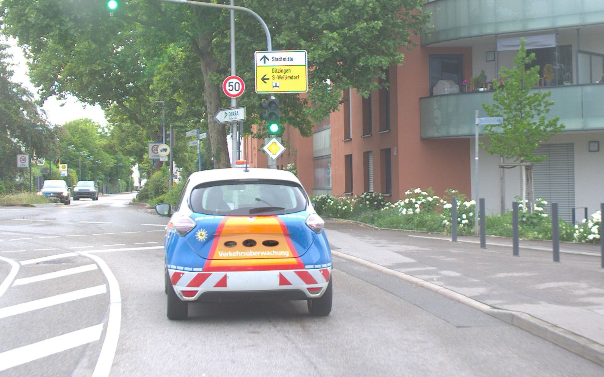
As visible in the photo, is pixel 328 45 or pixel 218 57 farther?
pixel 218 57

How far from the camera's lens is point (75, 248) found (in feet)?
80.3

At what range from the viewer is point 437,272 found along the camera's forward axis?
16.6 meters

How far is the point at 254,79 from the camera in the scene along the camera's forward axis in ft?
103

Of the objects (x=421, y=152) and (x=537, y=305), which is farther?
(x=421, y=152)

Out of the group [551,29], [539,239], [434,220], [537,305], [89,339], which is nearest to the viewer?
[89,339]

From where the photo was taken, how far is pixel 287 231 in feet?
36.9

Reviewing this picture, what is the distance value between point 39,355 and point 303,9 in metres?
23.0

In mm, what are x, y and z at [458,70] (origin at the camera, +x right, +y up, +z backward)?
(4926, 3711, -36822)

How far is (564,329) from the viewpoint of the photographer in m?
10.3

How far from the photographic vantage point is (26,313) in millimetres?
13089

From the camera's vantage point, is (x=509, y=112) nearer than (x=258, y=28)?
Yes

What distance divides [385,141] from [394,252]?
20.3 metres

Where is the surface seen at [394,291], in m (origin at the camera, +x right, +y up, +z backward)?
(1.16, -1.28, -14.64)

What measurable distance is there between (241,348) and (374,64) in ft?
71.5

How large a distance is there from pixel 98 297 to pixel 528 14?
71.2 feet

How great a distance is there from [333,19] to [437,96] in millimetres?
6584

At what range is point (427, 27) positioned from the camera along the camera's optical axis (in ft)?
106

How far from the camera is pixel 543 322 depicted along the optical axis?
10.9 meters

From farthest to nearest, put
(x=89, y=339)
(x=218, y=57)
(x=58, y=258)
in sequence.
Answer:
(x=218, y=57) > (x=58, y=258) > (x=89, y=339)

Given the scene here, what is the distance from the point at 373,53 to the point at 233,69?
6.48 metres

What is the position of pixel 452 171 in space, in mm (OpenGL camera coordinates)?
(4714, 513, -36554)

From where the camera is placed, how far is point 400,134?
37669mm
